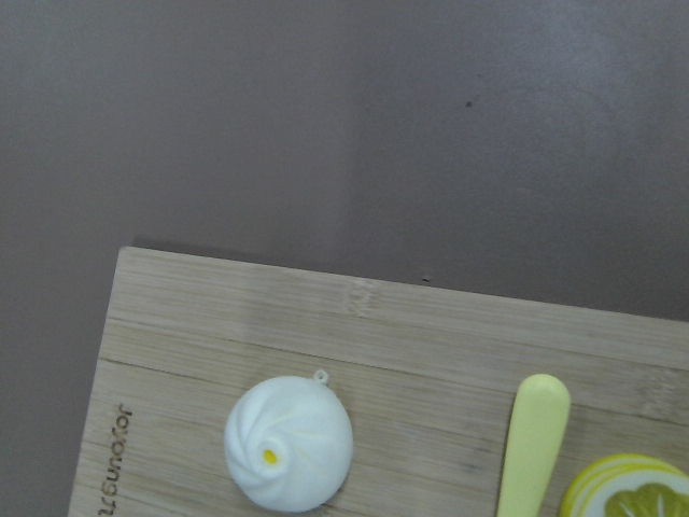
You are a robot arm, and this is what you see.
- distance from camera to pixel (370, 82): 277 millimeters
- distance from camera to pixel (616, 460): 203 millimeters
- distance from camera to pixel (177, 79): 307 millimeters
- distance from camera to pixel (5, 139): 332 millimeters
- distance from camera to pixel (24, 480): 295 millimeters
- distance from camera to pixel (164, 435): 259 millimeters
